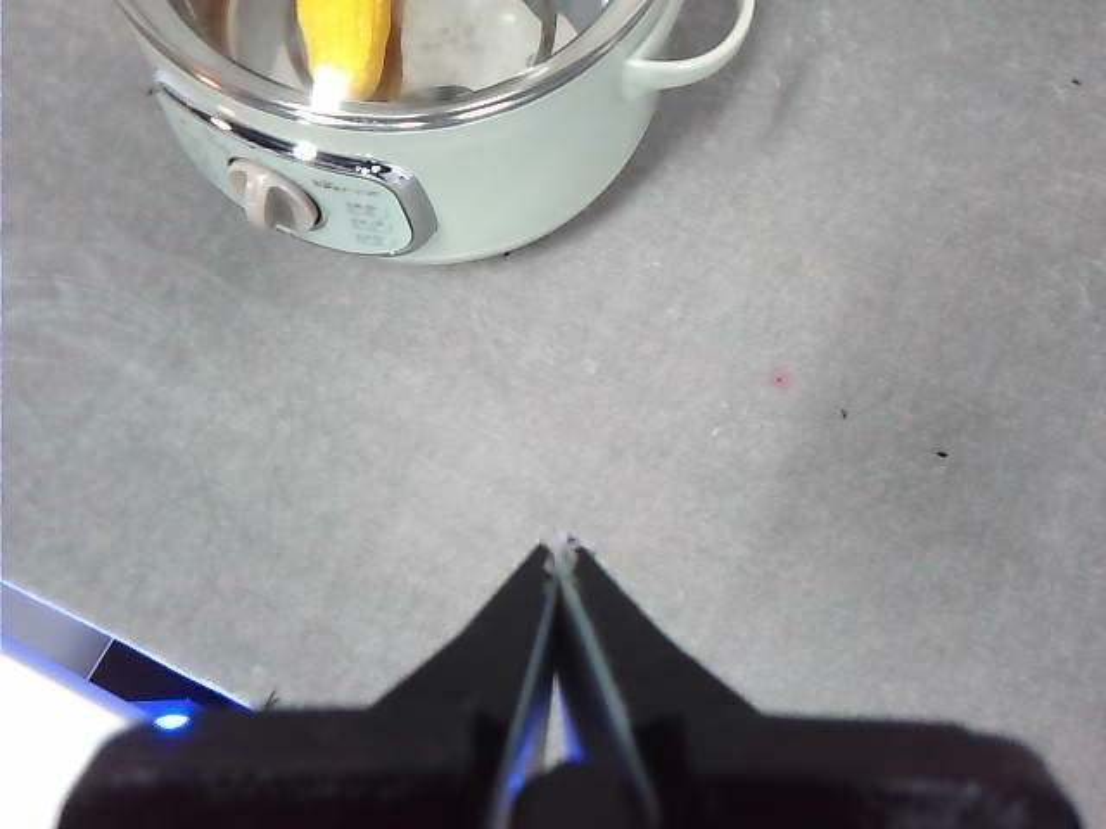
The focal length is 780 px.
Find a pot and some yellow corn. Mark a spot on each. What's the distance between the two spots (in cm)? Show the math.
Pot: pixel (486, 164), depth: about 31.5 cm
Yellow corn: pixel (343, 49), depth: about 34.0 cm
Difference across the image: about 8.7 cm
Depth difference = 34.0 - 31.5 = 2.5 cm
Total distance = sqrt(difference across the image^2 + depth difference^2) = sqrt(8.7^2 + 2.5^2) = 9.1 cm
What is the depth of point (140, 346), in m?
0.398
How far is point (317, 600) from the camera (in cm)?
37.4
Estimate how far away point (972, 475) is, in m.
0.400
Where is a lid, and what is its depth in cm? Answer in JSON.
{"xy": [434, 52], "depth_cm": 40.0}
